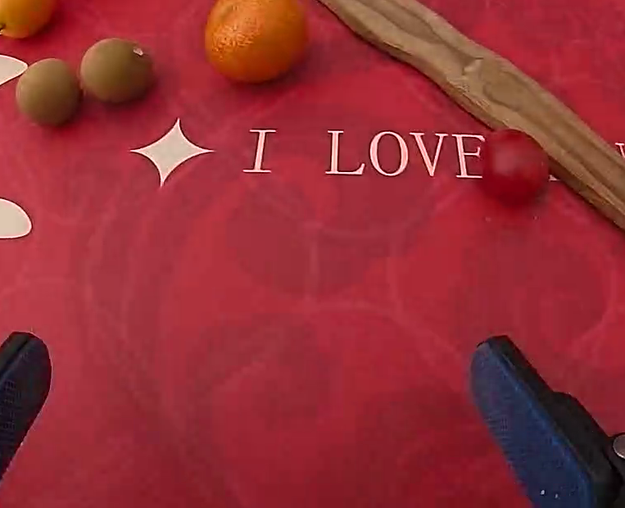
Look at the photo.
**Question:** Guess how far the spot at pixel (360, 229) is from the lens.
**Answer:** ~15 cm

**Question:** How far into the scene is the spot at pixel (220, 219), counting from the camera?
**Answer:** ~15 cm

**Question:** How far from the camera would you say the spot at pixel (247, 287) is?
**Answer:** ~14 cm

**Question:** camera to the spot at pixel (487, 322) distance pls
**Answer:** ~14 cm

